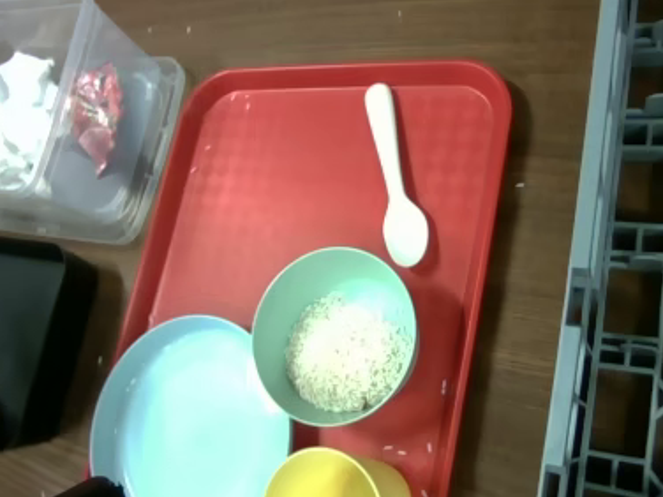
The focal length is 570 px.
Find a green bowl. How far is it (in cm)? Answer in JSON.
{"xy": [337, 270], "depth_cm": 40.3}
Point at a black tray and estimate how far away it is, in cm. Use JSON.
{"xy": [4, 349], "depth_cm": 54.2}
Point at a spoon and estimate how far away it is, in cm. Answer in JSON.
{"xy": [404, 221], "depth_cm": 41.7}
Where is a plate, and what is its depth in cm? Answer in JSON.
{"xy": [189, 437], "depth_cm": 44.6}
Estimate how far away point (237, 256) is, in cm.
47.3
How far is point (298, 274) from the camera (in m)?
0.40
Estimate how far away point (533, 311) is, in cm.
38.0
